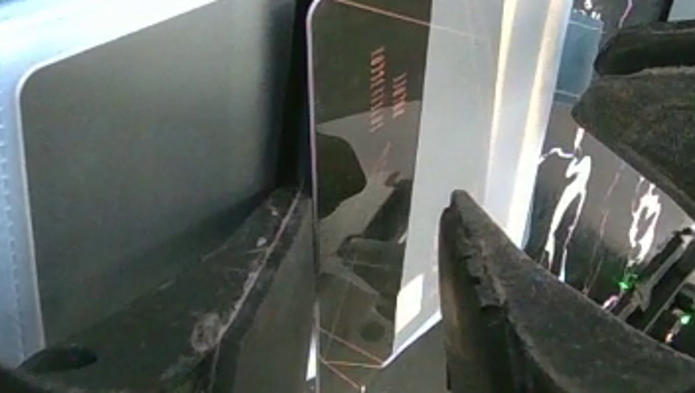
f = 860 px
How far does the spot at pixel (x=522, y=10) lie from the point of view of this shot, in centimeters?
roughly 16.8 cm
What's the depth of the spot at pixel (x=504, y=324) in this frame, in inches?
roughly 3.4 in
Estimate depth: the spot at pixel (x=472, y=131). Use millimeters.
roughly 172 mm
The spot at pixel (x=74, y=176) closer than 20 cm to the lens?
yes
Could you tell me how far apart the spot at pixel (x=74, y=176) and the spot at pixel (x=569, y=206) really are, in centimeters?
roughly 19.3 cm
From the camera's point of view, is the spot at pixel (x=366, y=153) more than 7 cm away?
yes
